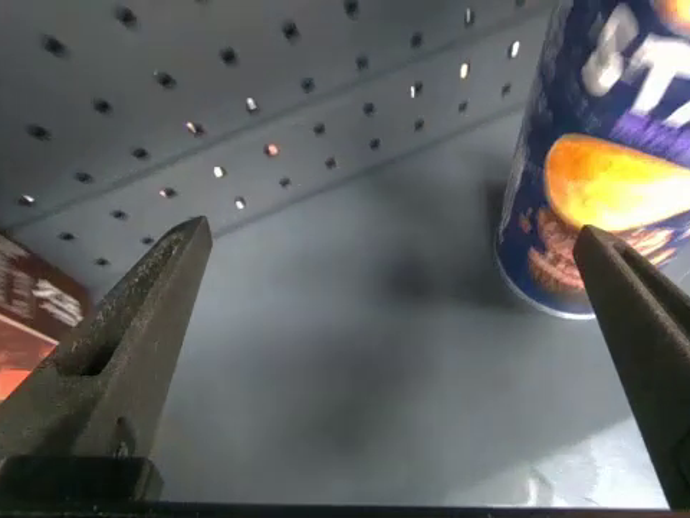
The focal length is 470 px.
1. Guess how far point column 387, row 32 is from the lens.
about 0.191 m
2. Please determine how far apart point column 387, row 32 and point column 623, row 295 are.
about 0.141 m
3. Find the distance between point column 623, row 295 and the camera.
about 0.102 m
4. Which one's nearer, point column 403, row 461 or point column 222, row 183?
point column 403, row 461
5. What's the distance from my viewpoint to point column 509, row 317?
about 0.200 m
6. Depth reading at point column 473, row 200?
about 0.231 m
